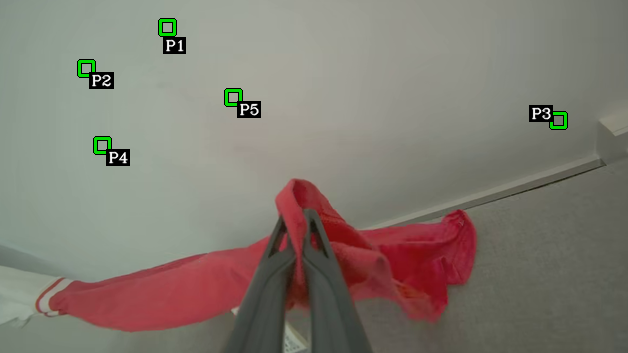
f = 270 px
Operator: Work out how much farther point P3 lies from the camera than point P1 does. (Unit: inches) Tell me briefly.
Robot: It's 2.4 inches farther away.
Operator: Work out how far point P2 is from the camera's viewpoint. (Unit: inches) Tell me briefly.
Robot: About 15.5 inches.
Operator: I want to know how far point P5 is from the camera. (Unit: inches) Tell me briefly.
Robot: Point P5 sits about 16.3 inches away.
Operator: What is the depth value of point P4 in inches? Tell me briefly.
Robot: Maybe 19.6 inches.
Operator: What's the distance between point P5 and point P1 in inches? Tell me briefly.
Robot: Straight line: 4.9 inches.
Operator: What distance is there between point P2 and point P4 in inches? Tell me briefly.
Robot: It's about 6.4 inches.
